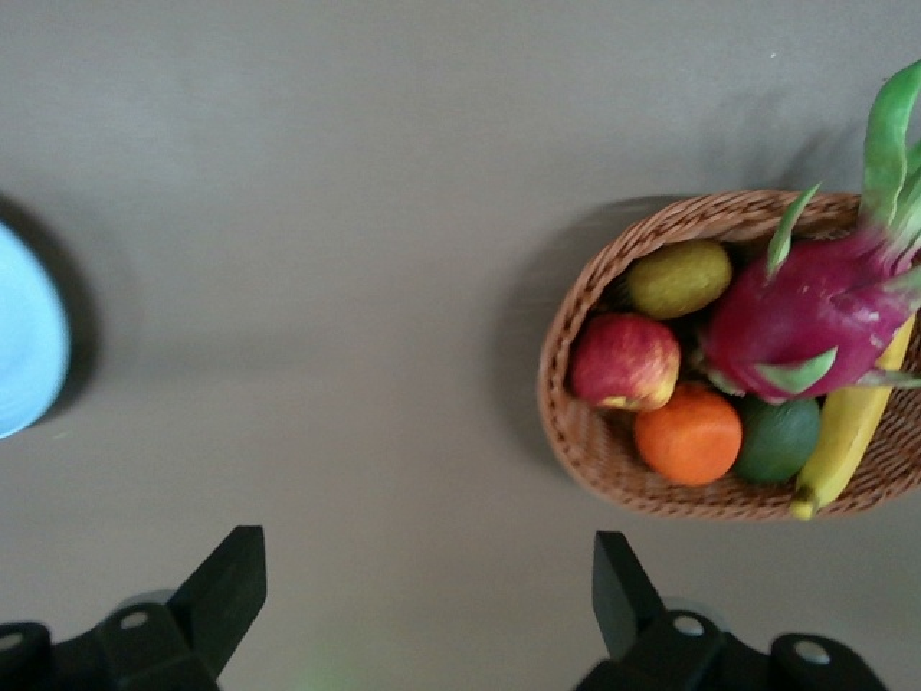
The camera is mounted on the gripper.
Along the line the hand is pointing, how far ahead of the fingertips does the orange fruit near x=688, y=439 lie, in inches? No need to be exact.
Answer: 9 in along the approach axis.
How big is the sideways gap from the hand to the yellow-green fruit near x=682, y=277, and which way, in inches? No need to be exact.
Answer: It's 6 in to the right.
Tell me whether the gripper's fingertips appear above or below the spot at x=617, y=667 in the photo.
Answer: In the photo, the gripper's fingertips are above the spot at x=617, y=667.
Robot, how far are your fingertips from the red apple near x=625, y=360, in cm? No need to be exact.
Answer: Around 23 cm, I'd say.
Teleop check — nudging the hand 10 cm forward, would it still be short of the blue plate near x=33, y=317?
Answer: yes
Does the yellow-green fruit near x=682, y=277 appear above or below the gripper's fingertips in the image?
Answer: The yellow-green fruit near x=682, y=277 appears above the gripper's fingertips in the image.
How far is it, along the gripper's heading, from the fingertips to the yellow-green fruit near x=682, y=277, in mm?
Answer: 197 mm in the pointing direction.
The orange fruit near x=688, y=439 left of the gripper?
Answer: no
